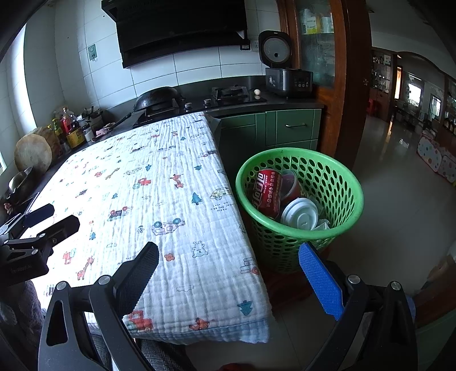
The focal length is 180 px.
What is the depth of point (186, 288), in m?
0.18
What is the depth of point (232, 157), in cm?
96.4
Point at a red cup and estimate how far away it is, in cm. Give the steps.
Pixel: (266, 194)
Endpoints: (252, 191), (279, 194)
Size in pixels = √((279 - 252)² + (194 - 191)²) = 27 px
Physical size ≈ 5.8 cm
Depth = focal length · physical size / size in pixels = 180 · 5.8 / 27 = 38.7 cm
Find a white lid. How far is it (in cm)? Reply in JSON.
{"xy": [299, 214], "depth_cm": 33.6}
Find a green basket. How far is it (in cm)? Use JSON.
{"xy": [350, 183], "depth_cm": 31.5}
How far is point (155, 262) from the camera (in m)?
0.10
